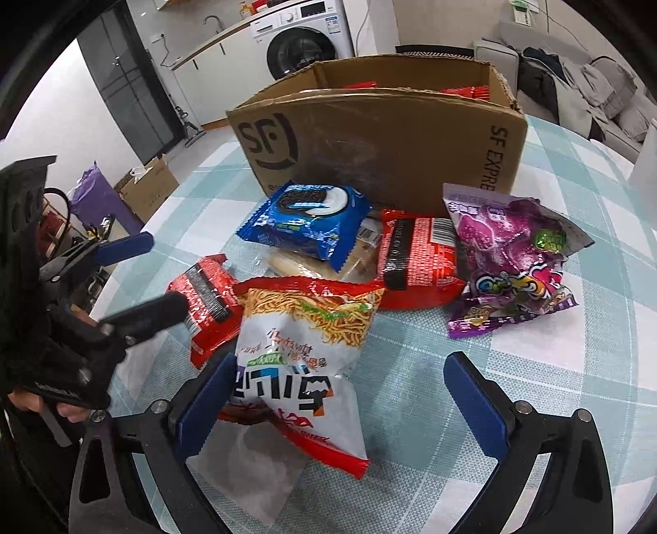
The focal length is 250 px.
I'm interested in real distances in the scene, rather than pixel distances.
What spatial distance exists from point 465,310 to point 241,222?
205mm

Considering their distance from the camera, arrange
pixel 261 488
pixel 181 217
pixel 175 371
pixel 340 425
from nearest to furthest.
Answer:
pixel 340 425, pixel 261 488, pixel 175 371, pixel 181 217

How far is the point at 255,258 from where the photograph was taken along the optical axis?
19.4 cm

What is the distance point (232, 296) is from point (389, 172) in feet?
0.405

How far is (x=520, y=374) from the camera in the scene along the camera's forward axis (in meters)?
0.113

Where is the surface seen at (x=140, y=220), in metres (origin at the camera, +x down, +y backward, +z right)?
(-0.387, -1.141, -1.220)

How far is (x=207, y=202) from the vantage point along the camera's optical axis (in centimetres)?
26.3

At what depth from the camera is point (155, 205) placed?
3.811ft

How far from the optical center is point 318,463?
0.111 meters

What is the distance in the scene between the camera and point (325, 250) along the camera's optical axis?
14.0cm

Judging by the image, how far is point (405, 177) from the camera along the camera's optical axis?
14.5 centimetres

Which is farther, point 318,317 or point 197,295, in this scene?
point 197,295

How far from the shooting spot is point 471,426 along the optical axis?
7.3cm

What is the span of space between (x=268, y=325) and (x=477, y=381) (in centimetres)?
8.4

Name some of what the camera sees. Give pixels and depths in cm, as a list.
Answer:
- purple candy bag [513, 255]: 10.4 cm
- blue cookie pack [308, 224]: 14.4 cm
- white-and-red noodle snack bag [300, 353]: 9.2 cm
- red noodle packet [205, 296]: 13.7 cm
- open SF cardboard box [386, 148]: 13.2 cm

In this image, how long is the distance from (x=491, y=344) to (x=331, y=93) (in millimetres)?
176

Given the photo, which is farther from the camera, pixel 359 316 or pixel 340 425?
pixel 359 316

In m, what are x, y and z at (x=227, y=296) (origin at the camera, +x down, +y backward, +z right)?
(0.007, -0.138, -0.067)
